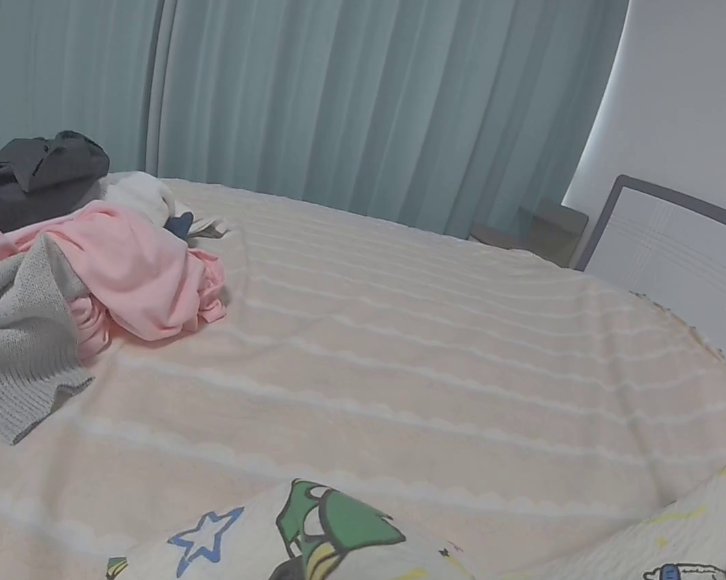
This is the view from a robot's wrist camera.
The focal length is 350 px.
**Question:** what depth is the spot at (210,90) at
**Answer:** Around 121 cm.

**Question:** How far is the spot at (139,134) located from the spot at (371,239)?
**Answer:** Around 106 cm.

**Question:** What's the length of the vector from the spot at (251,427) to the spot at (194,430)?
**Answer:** Around 4 cm.

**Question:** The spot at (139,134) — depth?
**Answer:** Around 120 cm.

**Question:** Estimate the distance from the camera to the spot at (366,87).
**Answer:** Around 129 cm.

